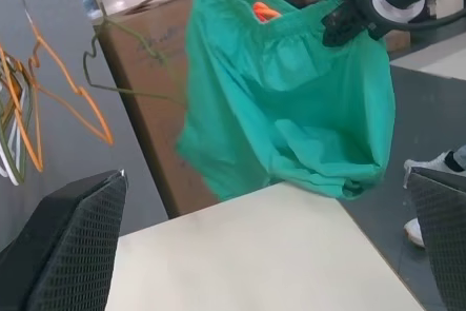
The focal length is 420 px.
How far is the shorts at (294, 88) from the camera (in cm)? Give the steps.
Real span ≈ 27.7 cm
Edge pixels: (187, 79), (395, 97)
Apparent span = √((395 - 187)² + (97 - 79)²) = 209 px
Depth = focal length × real span / apparent span = 420 × 27.7 / 209 = 55.7 cm
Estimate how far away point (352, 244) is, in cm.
42.9
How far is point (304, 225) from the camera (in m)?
0.466
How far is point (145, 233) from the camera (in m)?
0.519
